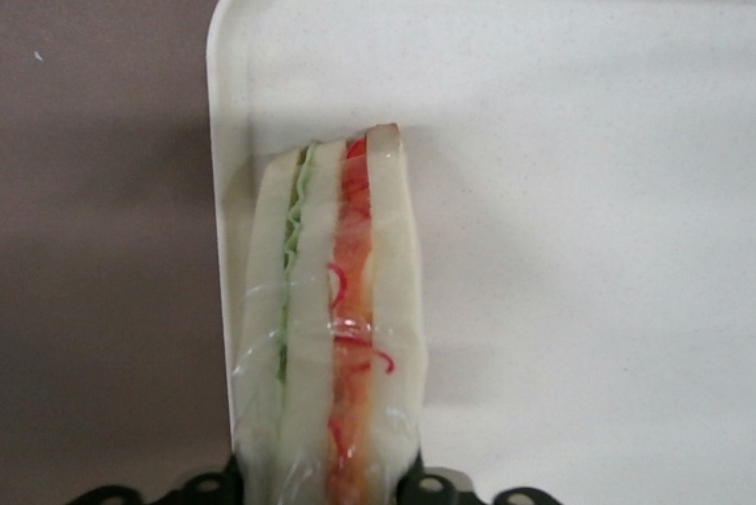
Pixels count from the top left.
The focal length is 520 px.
[INFO] Image-frame vertical shift to point the jaws at the cream-beige rectangular tray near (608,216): up
[INFO] the white triangular sandwich vertical alignment error from the tool axis, hand camera: 4.0 cm up
[INFO] the cream-beige rectangular tray side-to-side offset relative to the gripper: 10.1 cm to the right
[INFO] remaining stroke from the jaw tips to the cream-beige rectangular tray: 4.1 cm
[INFO] the white triangular sandwich depth: 12.7 cm
